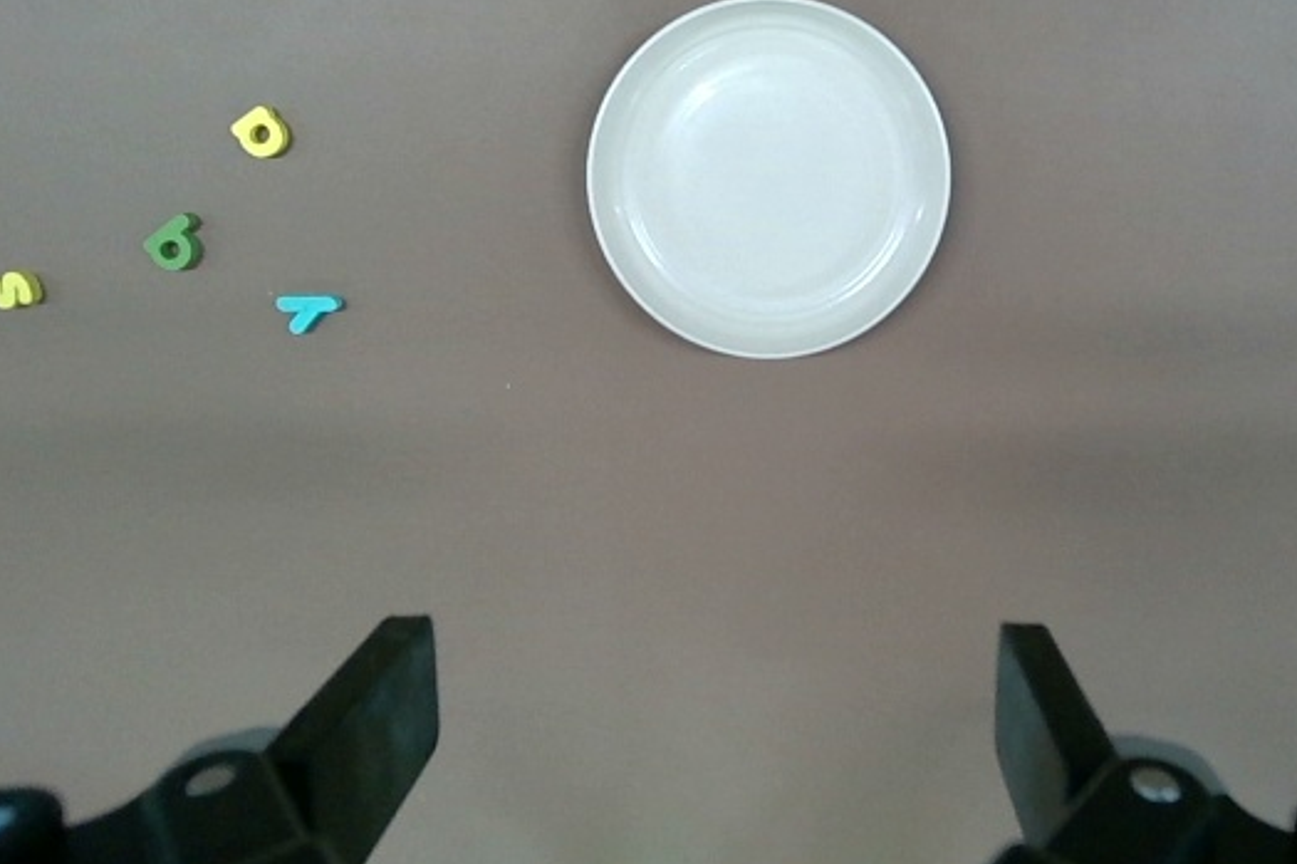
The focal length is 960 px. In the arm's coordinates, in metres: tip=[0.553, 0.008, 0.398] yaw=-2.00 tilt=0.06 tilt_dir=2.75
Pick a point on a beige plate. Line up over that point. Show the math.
Beige plate: at (766, 179)
Spot straight below the gripper: (761, 282)
Error right in the image ~ 0.005 m
Error up in the image ~ 0.059 m
Image right, in the arm's axes = (cos(yaw), sin(yaw)) = (cos(-2.00), sin(-2.00)) = (-0.416, -0.909)
Image up, in the arm's axes = (-sin(yaw), cos(yaw)) = (0.909, -0.416)
Move = error right * image right + error up * image up = 0.005 * (-0.416, -0.909) + 0.059 * (0.909, -0.416) = (0.052, -0.029) m
New position = tip + move = (0.553, 0.008) + (0.052, -0.029) = (0.605, -0.021) m
Length of the move = sqrt(0.052**2 + (-0.029)**2) = 0.060 m
Already lined up (within 0.02 m)? 0.060 >= 0.02, so no
